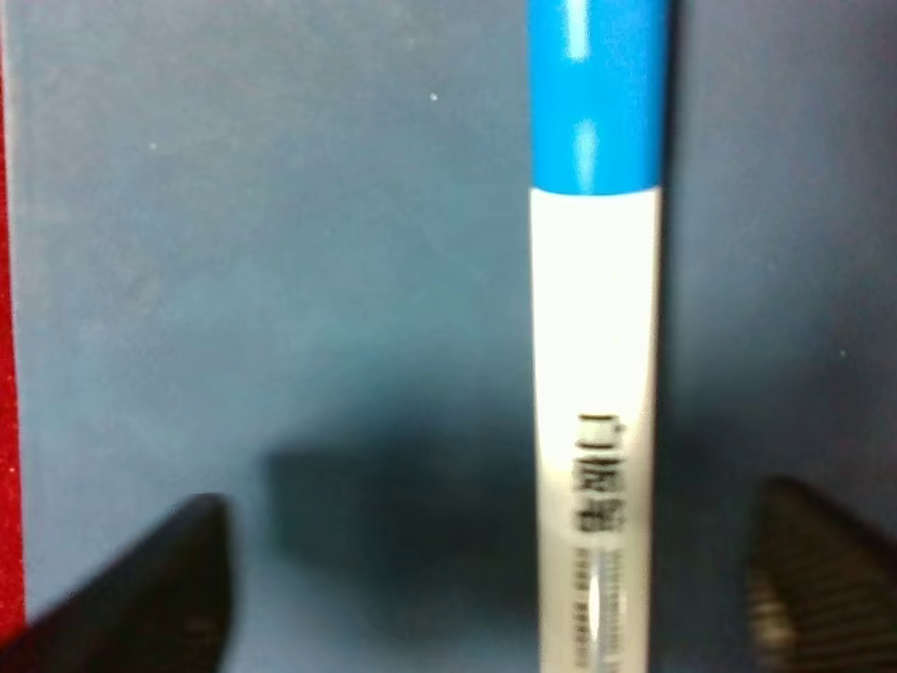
- What's the hand-relative offset to the pen, in centimeters? A rough figure will do.
- 1 cm right, 3 cm up and 0 cm back
